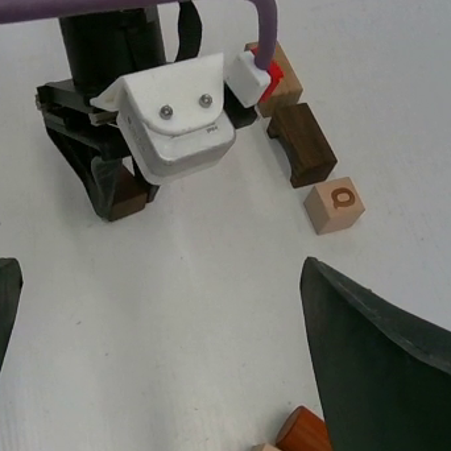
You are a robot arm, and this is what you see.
Centring the reddish cylinder horizontally in the photo means moving it to the left.
The dark brown block at pixel (300, 144) is the target; the vertical direction the reddish cylinder needs to travel in the image is up.
The vertical direction in the picture that takes the tan lettered cube at pixel (335, 207) to the reddish cylinder is down.
